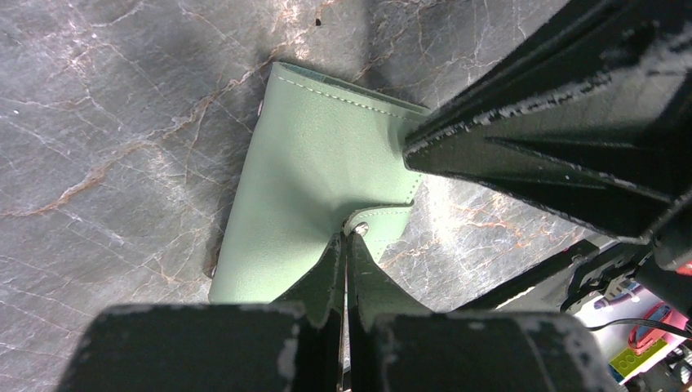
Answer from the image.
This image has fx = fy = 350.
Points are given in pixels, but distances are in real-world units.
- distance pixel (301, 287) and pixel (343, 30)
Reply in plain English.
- Approximately 87 mm.
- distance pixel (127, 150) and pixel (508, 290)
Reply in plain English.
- Approximately 297 mm.
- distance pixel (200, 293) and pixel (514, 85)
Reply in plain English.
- Approximately 151 mm.
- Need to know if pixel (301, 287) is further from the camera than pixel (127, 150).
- No
